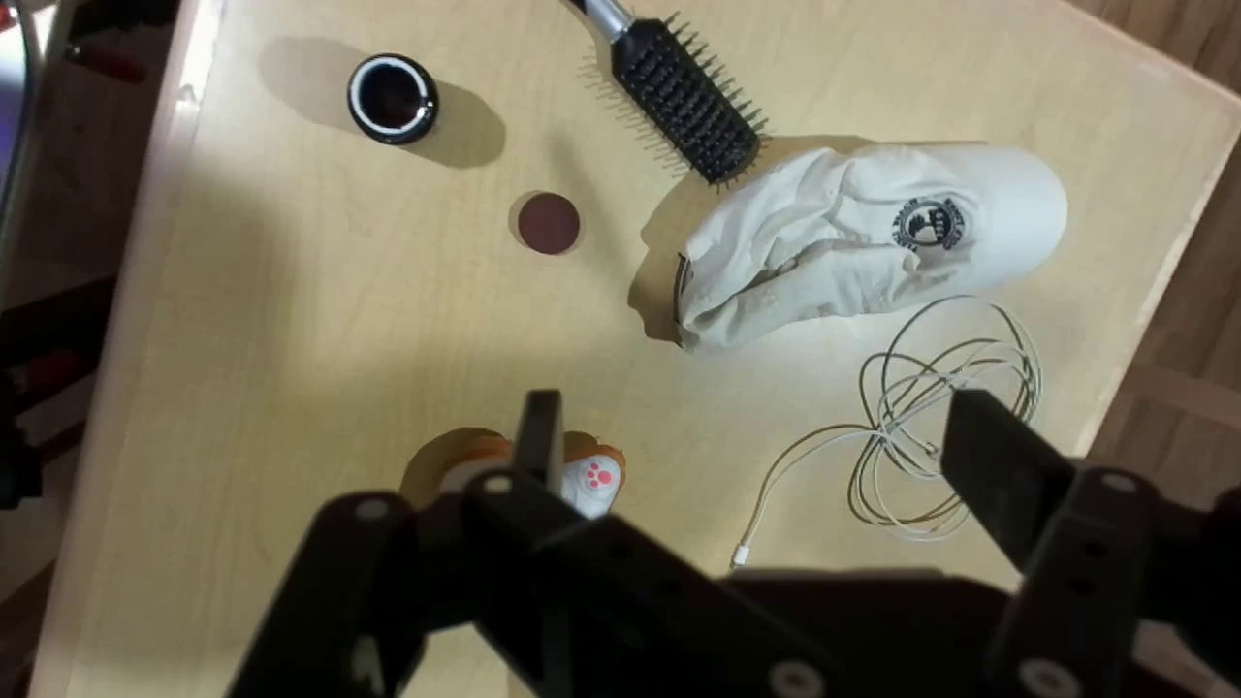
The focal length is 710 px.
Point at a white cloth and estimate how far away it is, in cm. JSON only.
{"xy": [880, 229], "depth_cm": 52.1}
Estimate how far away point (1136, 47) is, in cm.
56.7
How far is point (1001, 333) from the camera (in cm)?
59.7
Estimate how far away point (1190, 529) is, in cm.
11.3
